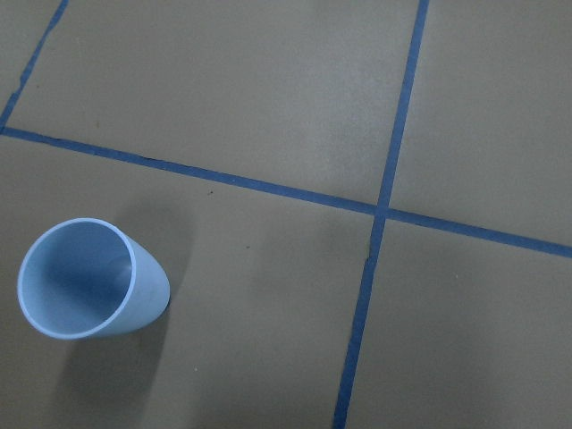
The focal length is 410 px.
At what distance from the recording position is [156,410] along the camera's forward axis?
335 mm

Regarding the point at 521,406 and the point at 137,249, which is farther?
the point at 521,406

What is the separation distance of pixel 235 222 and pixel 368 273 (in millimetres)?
128

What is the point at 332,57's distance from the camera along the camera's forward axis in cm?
42.8

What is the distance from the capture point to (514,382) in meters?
0.325

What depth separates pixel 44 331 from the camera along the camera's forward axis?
258 millimetres

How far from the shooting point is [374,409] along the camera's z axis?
0.326 meters

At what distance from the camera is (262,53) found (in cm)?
43.6

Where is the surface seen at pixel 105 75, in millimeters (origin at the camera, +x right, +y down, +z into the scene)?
(-194, -147, 440)

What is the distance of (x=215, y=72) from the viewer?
0.432 m

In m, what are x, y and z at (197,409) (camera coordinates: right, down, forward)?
(-0.073, 0.159, 0.334)

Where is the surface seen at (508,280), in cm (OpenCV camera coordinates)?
(18.7, 5.7, 34.9)

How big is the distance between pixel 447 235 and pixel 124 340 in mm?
294

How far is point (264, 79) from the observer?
42.6 centimetres

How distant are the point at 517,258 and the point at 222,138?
11.41 inches

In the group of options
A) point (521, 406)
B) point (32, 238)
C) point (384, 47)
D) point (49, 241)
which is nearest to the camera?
point (49, 241)

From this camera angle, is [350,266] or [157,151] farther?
[157,151]

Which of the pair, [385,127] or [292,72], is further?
[292,72]

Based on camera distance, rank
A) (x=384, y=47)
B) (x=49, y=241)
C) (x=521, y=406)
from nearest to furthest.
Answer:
(x=49, y=241), (x=521, y=406), (x=384, y=47)

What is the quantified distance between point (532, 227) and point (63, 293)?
38.8cm

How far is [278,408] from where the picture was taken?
33.0cm

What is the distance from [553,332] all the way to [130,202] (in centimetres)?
38.5

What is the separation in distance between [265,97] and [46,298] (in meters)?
0.264
